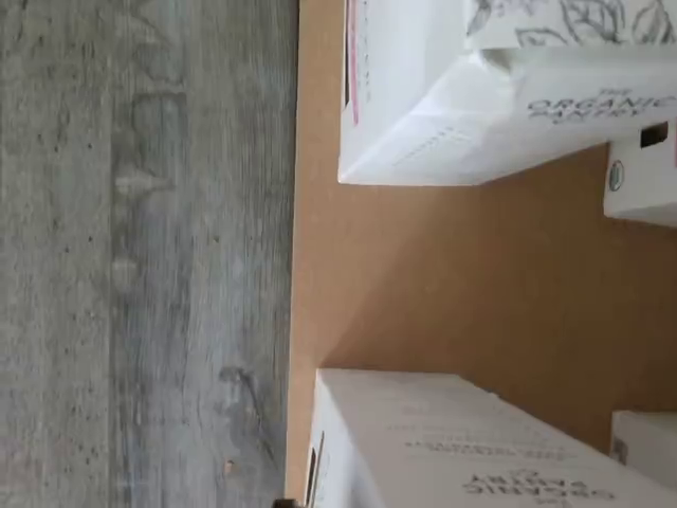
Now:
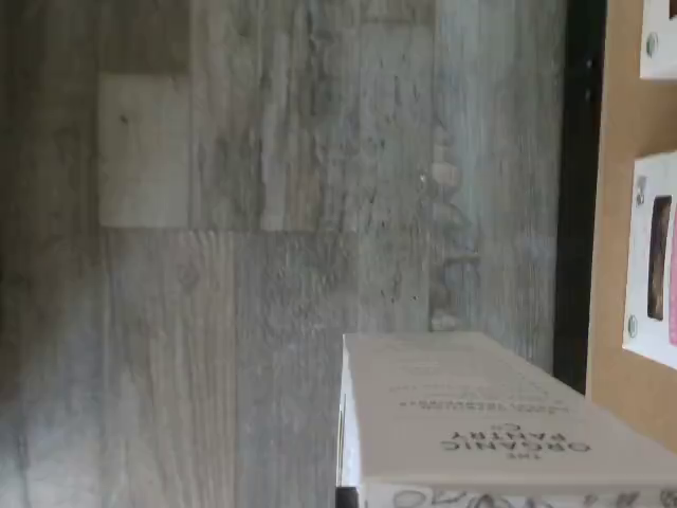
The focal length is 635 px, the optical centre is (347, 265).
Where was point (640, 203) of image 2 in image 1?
out of view
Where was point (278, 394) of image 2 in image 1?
out of view
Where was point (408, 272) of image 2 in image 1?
[80, 109]
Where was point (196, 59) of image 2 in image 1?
out of view
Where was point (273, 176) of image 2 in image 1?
out of view
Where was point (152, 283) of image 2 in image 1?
out of view
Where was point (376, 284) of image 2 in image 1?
[31, 124]
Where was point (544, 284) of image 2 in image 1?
[277, 133]
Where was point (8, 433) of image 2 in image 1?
out of view
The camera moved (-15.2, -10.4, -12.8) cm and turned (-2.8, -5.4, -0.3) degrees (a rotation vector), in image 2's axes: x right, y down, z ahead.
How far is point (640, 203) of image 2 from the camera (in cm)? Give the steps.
Same point in image 1: out of view, so can't triangulate
Estimated depth ≈ 39.1 cm
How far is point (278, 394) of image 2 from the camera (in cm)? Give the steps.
Same point in image 1: out of view, so can't triangulate
Estimated depth ≈ 47.0 cm
